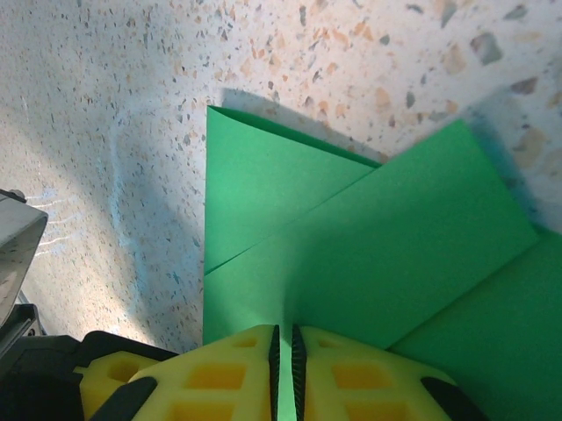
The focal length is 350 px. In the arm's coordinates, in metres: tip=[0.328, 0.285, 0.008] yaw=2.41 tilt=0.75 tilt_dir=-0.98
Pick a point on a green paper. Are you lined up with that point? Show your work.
Green paper: pixel (350, 253)
Spot straight below the gripper: (288, 340)
Gap right in the image ≈ 0.019 m
Gap up in the image ≈ 0.032 m
Image right, in the arm's axes = (cos(yaw), sin(yaw)) = (cos(2.41), sin(2.41)) = (-0.744, 0.668)
Image up, in the arm's axes = (-sin(yaw), cos(yaw)) = (-0.668, -0.744)
Move = gap right * image right + gap up * image up = 0.019 * (-0.744, 0.668) + 0.032 * (-0.668, -0.744) = (-0.036, -0.011) m
New position = tip + move = (0.328, 0.285) + (-0.036, -0.011) = (0.292, 0.274) m
Length of the move = sqrt((-0.036)^2 + (-0.011)^2) = 0.038 m
Lined up (within 0.02 m)? 0.038 >= 0.02, so no
